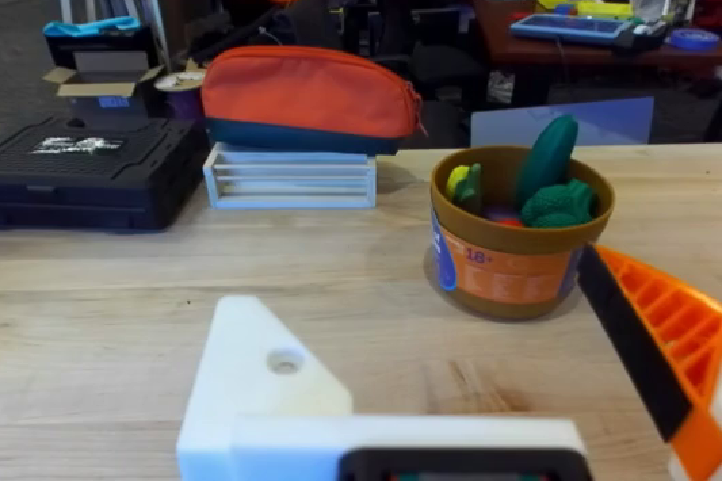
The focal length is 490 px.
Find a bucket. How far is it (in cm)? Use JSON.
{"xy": [505, 266], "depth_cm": 36.3}
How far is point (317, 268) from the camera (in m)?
0.463
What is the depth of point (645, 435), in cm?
32.0
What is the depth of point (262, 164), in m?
0.545
